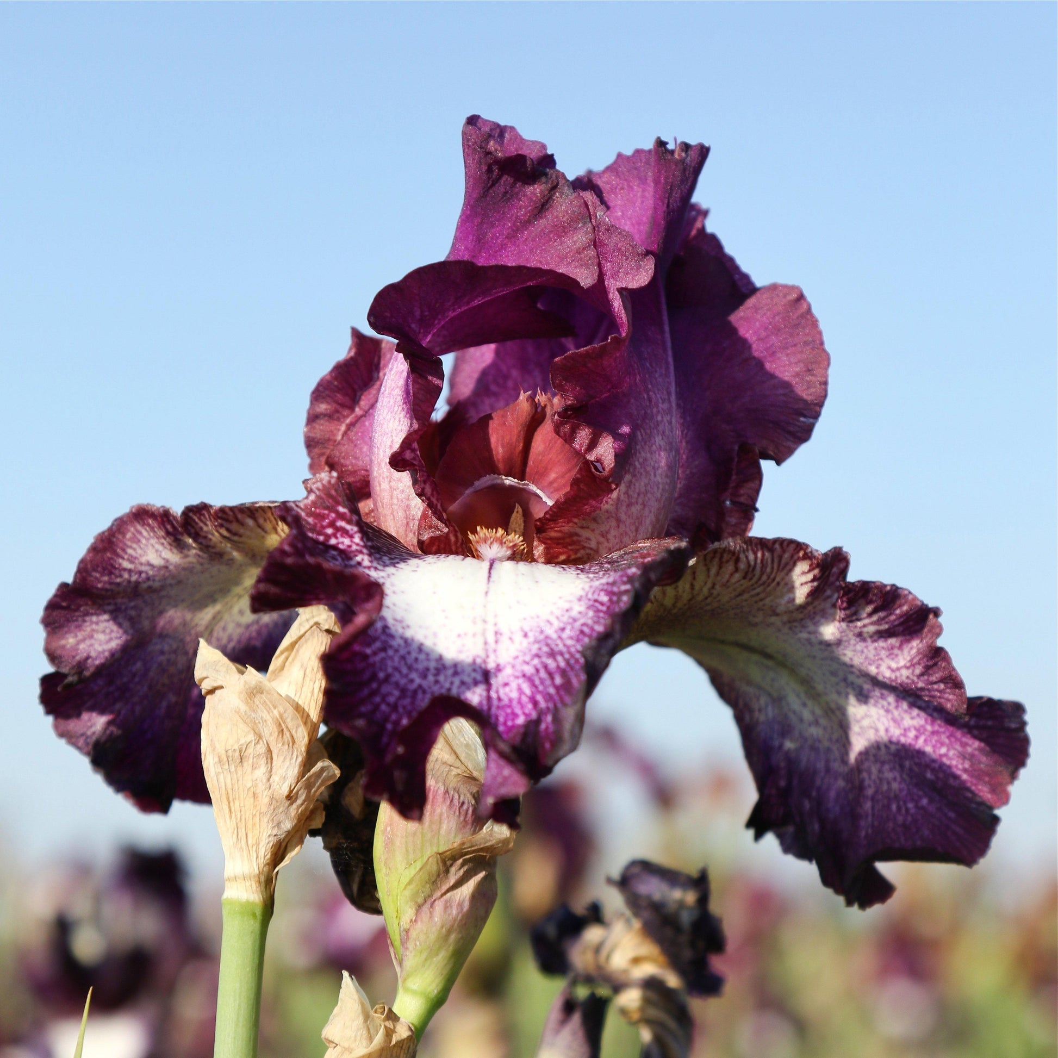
Find the distance between the iris petal at pixel [842, 710] and the speckled purple petal at pixel [457, 641]. I need it in centimetres. A rough figure will do. Number only. 8
Find the distance between point [981, 777] and point [503, 720]. I need it in centimetres. A rough figure will do. Number only. 9
Find the distance between point [354, 870] and point [124, 717]. I need it in centimetres. A rough figure will do. Number only. 4
Estimate how far from the lens the speckled purple petal at pixel [457, 641] is. I need it in centimetres. A rough figure will do. Number only. 24
Which is the closer of the two, the iris petal at pixel [842, 710] or point [503, 720]? point [503, 720]
Checking: how far is point [354, 870] from my camera right now in centimetres? A rough figure will do. Number only. 29
